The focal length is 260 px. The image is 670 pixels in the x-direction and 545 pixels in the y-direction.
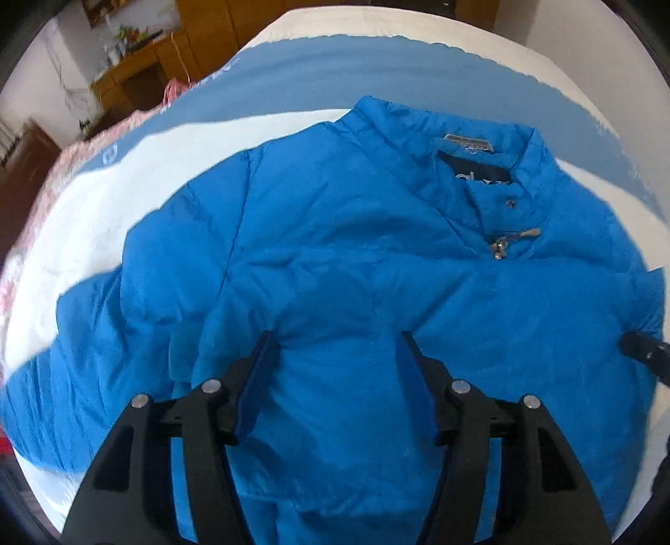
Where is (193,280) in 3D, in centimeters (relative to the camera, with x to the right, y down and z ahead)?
(-7.4, 0.2, 12.1)

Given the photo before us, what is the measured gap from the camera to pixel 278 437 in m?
0.101

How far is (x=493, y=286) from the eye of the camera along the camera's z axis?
0.410 feet

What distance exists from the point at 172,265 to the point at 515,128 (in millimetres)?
298

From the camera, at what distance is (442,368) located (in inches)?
3.33

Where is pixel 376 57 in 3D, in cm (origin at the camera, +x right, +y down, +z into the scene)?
(5.6, -29.4, 24.8)

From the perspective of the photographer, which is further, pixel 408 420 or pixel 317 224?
pixel 317 224

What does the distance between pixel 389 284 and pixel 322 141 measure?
0.329ft

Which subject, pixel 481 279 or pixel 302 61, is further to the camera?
pixel 302 61

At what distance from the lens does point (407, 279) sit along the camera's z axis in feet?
0.411

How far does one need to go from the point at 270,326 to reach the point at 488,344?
11.2 cm

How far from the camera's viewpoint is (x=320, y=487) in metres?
0.090

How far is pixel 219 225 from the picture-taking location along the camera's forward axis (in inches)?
5.21

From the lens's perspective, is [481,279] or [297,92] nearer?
[481,279]

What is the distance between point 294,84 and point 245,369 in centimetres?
27.5

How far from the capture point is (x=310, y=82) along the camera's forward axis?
218mm

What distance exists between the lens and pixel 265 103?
0.675 ft

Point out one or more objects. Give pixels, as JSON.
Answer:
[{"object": "white-and-blue bedspread", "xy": [104, 201]}]
